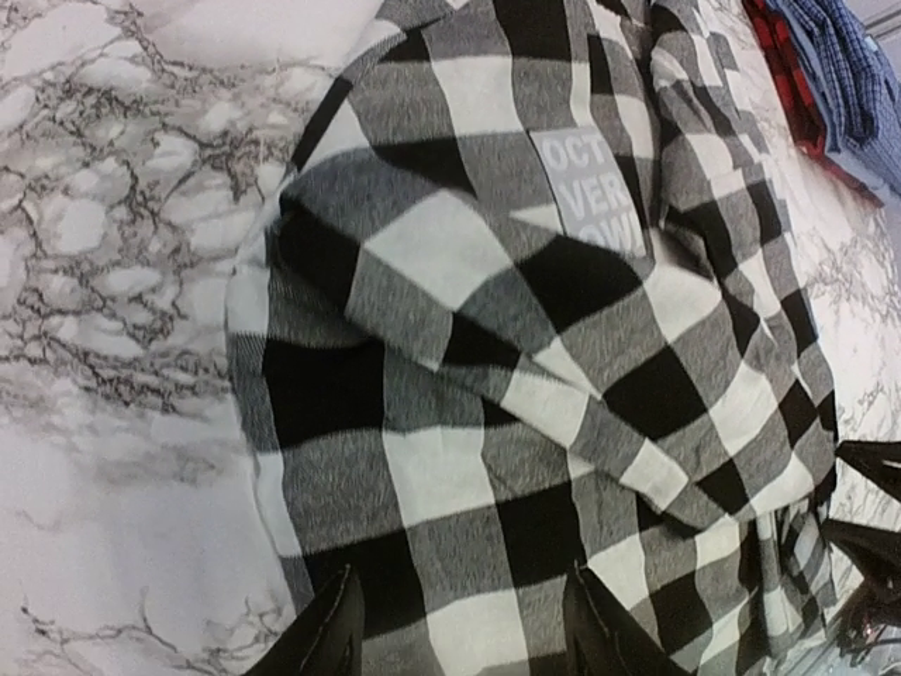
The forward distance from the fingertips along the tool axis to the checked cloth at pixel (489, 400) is 3.4 inches.
